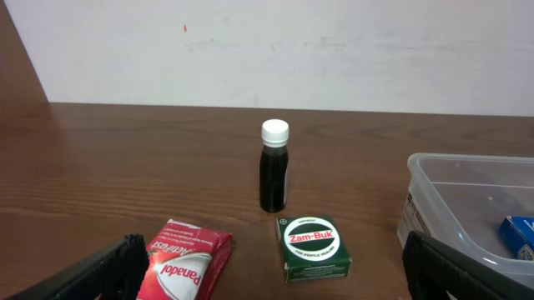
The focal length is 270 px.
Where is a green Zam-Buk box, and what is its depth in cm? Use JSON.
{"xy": [318, 259], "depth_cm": 25.7}
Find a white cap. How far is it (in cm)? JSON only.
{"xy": [275, 128], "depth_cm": 29.0}
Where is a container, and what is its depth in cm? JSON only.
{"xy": [470, 190], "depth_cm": 28.6}
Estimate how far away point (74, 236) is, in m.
0.308
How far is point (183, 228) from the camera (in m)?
0.273
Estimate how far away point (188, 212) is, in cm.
34.2
